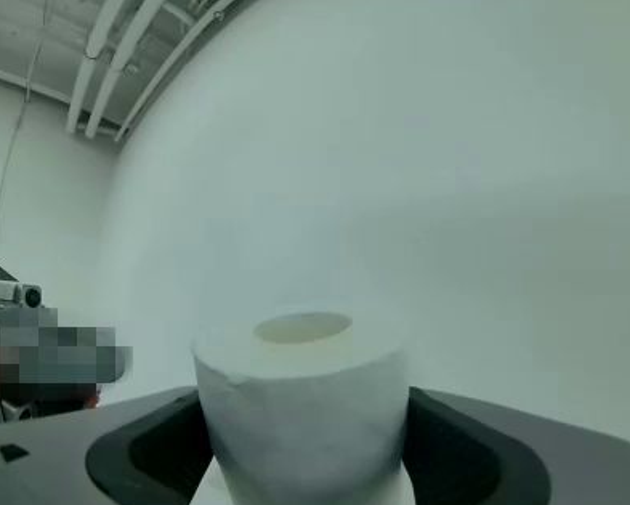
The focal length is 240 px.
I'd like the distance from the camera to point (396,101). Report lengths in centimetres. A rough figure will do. Somewhere near 28 centimetres.
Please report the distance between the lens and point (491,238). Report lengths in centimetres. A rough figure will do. Roughly 20 centimetres from the viewpoint.
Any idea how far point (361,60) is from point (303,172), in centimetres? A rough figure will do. Best guess: 22 centimetres.
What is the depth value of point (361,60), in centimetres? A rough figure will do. That's 33 centimetres.
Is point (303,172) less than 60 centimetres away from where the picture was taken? yes
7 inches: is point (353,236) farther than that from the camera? yes
